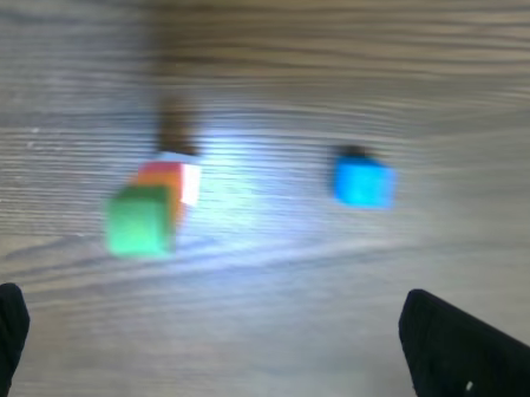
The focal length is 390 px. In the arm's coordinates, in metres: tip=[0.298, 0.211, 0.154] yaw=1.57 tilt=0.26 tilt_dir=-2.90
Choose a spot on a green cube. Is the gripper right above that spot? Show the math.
Green cube: at (138, 222)
Spot straight below the gripper: (231, 173)
Error right in the picture ≈ -0.038 m
Error up in the picture ≈ -0.003 m
Picture right, in the arm's axes = (cos(yaw), sin(yaw)) = (cos(1.57), sin(1.57)) = (0.001, 1.000)
Picture up, in the arm's axes = (-sin(yaw), cos(yaw)) = (-1.000, 0.001)
Move = error right * picture right + error up * picture up = -0.038 * (0.001, 1.000) + (-0.003) * (-1.000, 0.001) = (0.003, -0.038) m
Target = tip + move = (0.298, 0.211) + (0.003, -0.038) = (0.301, 0.173) m
Distance to move = sqrt(0.003^2 + (-0.038)^2) = 0.038 m
Lined up (within 0.02 m)? 0.038 >= 0.02, so no
